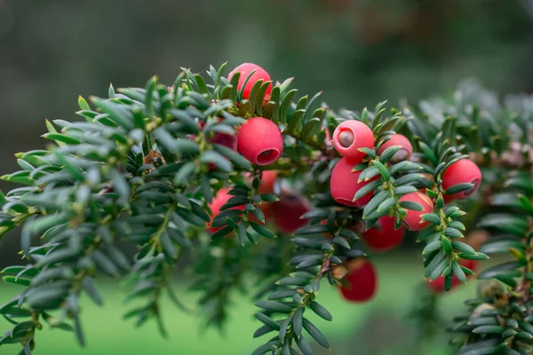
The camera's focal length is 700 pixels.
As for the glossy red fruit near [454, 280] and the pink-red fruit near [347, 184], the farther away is the glossy red fruit.
